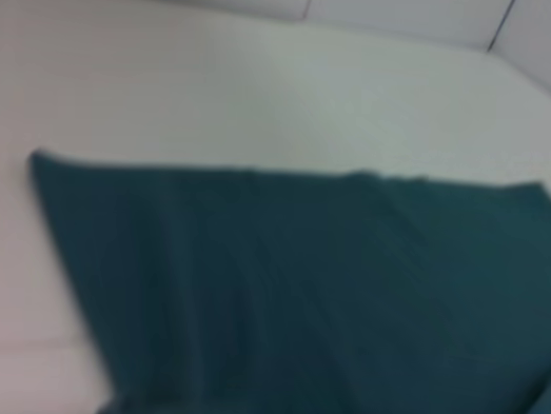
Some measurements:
Please tell me the depth of the shirt at pixel (326, 299) as seen from the camera. (Unit: m) Digits only. -> 0.448
Please tell me the depth of point (348, 14) as seen from the camera. (Unit: m) Digits only. -> 0.986
Please tell me the depth of point (242, 204) as seen from the camera. (Unit: m) Digits only. -> 0.515
Please tell me the depth of point (160, 197) as seen from the camera. (Unit: m) Digits only. -> 0.490
Please tell me the depth of point (478, 383) as seen from the camera. (Unit: m) Digits only. -> 0.423
Please tell me the depth of point (407, 7) as seen from the camera. (Unit: m) Digits only. -> 1.021
